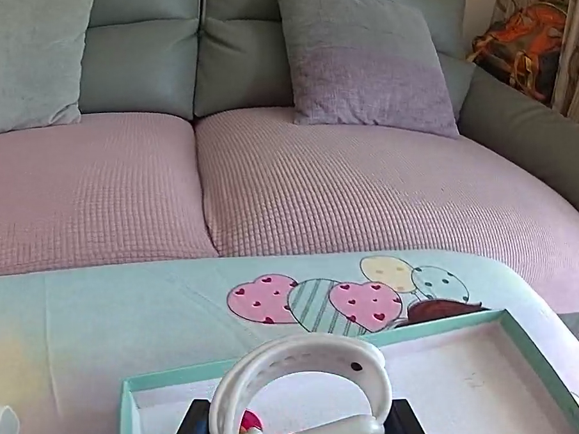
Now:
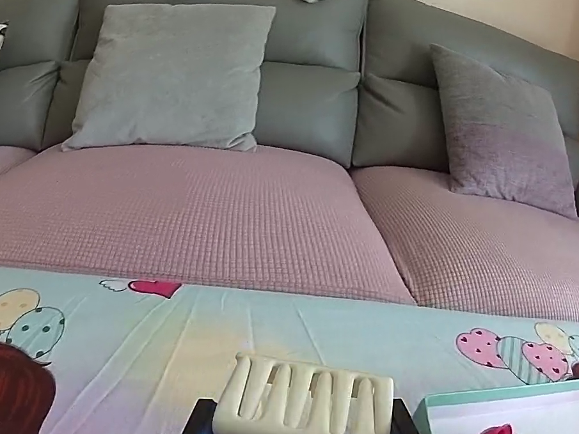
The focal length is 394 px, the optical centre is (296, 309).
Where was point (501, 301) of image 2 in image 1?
[331, 237]
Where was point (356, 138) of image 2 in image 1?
[196, 87]
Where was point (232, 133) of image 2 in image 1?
[53, 108]
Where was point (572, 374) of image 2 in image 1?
[406, 319]
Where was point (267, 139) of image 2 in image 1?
[99, 105]
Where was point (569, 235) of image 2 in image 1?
[445, 155]
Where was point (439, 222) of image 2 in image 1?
[265, 158]
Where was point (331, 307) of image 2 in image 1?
[83, 278]
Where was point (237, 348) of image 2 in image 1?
out of view
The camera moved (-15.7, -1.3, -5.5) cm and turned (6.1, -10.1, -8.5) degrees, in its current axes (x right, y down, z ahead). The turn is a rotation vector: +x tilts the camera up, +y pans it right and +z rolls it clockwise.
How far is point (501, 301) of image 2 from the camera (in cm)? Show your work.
Match in image 1: (331, 237)
Lens distortion: too large to triangulate
Estimated depth ≈ 48.1 cm
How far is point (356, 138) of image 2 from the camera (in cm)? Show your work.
Match in image 1: (196, 87)
Lens distortion: too large to triangulate
Estimated depth ≈ 88.0 cm
